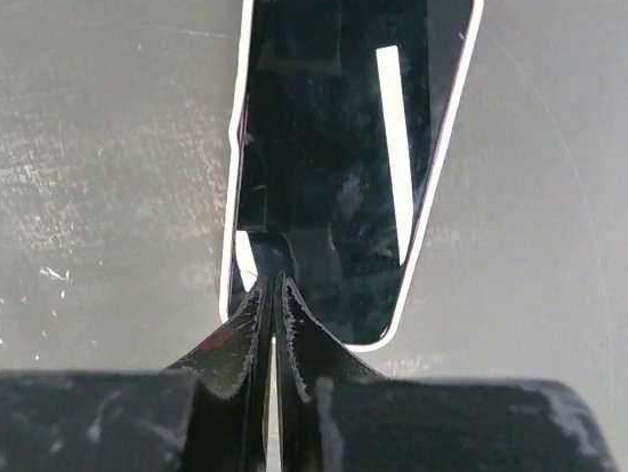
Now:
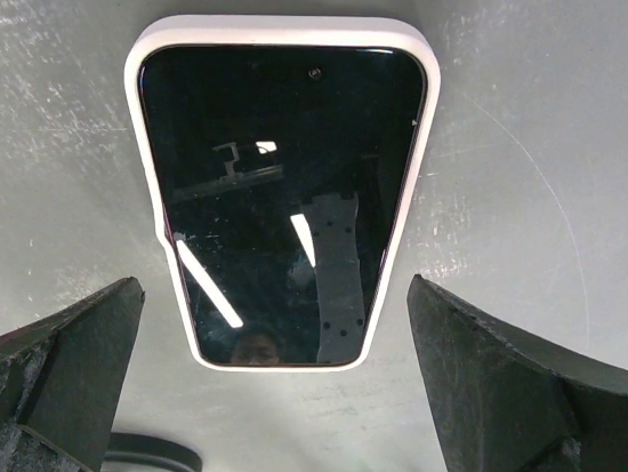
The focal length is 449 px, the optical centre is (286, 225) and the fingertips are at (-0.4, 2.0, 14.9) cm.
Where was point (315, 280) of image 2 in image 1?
[360, 210]
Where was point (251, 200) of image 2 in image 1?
[321, 103]
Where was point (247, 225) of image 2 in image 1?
[311, 133]
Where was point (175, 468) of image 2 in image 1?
out of view
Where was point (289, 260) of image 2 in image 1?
[340, 179]
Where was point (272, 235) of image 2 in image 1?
[331, 147]
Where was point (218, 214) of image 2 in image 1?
[289, 116]
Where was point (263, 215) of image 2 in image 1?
[327, 121]
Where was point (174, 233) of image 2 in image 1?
[245, 134]
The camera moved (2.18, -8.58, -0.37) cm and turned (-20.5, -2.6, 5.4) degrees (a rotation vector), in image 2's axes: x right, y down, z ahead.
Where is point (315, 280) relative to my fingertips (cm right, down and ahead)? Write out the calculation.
In image 1: (360, 210)
Lens distortion: small
Without the rotation = (360, 210) rotated by (20.5, 2.6, -5.4) degrees = (378, 30)
Disparity in y = 30 - 280 = -250 px
Pixels from centre = 30 - 225 = -195 px
Depth = (focal length * move down - pixels from centre * move ahead) / disparity = (449 * (-8.58) - (-195) * (-0.37)) / (-250) = (-3852.42 - 72.15) / (-250) = -3924.57 / (-250) = 15.7 cm
Right of the camera = (x - centre x) * depth / focal length = (315 - 286) * 15.7 / 449 = 1.0 cm
Down from the camera = (y - centre y) * depth / focal length = (280 - 225) * 15.7 / 449 = 1.9 cm
From the fingertips = (right, down, depth) - fingertips = (1.0, 1.9, 15.7) - (-0.4, 2.0, 14.9) = (1.4, -0.1, 0.8) cm
If I closed now, would that point be between the fingertips? maybe
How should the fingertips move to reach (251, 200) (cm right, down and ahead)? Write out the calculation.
In image 1: (321, 103)
Lens distortion: small
Without the rotation = (321, 103) rotated by (20.5, 2.6, -5.4) degrees = (328, -103)
Disparity in y = -103 - 200 = -303 px
Pixels from centre = -103 - 225 = -328 px
Depth = (focal length * move down - pixels from centre * move ahead) / disparity = (449 * (-8.58) - (-328) * (-0.37)) / (-303) = (-3852.42 - 121.36) / (-303) = -3973.78 / (-303) = 13.1 cm
Right of the camera = (x - centre x) * depth / focal length = (251 - 286) * 13.1 / 449 = -1.0 cm
Down from the camera = (y - centre y) * depth / focal length = (200 - 225) * 13.1 / 449 = -0.7 cm
From the fingertips = (right, down, depth) - fingertips = (-1.0, -0.7, 13.1) - (-0.4, 2.0, 14.9) = (-0.6, -2.7, -1.8) cm
If I closed now, would that point be between the fingertips? no
